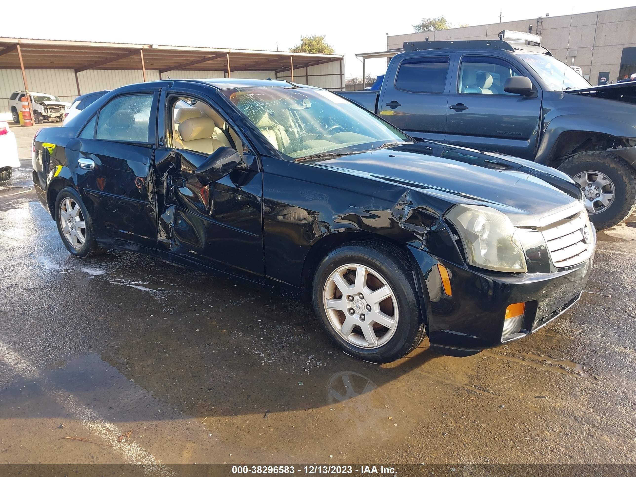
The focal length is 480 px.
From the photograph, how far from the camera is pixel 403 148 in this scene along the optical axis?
12.0 feet

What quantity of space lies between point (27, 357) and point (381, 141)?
9.50 ft

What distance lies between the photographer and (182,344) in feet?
10.5

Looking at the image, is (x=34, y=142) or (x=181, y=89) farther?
(x=34, y=142)

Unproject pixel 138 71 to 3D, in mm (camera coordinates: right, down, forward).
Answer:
(-14208, -13249, 38281)

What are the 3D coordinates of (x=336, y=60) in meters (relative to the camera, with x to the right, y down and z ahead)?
(1.52, -14.72, 40.00)

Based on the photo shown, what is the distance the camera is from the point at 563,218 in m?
2.75

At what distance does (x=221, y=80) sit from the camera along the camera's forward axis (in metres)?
3.88

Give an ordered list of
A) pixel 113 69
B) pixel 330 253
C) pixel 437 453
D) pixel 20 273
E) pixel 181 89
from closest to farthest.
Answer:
1. pixel 437 453
2. pixel 330 253
3. pixel 181 89
4. pixel 20 273
5. pixel 113 69

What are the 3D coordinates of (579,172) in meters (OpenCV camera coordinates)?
(2.89, -0.73, 5.34)

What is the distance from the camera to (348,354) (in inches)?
117

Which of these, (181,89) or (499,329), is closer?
(499,329)

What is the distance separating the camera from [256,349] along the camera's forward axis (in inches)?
122

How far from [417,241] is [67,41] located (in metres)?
27.8

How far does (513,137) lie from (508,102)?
414 millimetres

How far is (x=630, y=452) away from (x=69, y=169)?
4659mm

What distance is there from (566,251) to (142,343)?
2.69m

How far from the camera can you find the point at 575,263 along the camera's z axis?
272 centimetres

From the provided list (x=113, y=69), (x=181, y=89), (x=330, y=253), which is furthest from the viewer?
(x=113, y=69)

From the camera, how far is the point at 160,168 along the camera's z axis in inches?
144

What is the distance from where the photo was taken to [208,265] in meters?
3.55

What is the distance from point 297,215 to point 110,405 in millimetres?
1475

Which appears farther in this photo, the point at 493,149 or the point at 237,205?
the point at 493,149
